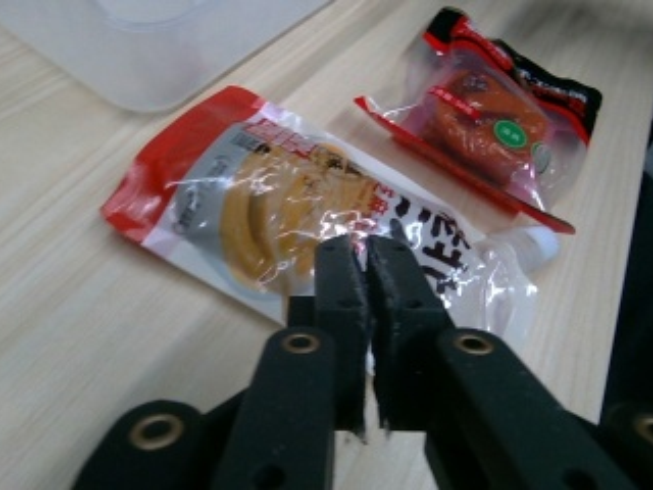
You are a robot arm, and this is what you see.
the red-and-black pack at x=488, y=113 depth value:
214 millimetres
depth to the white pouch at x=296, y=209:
162 millimetres
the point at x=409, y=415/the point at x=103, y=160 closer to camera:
the point at x=409, y=415
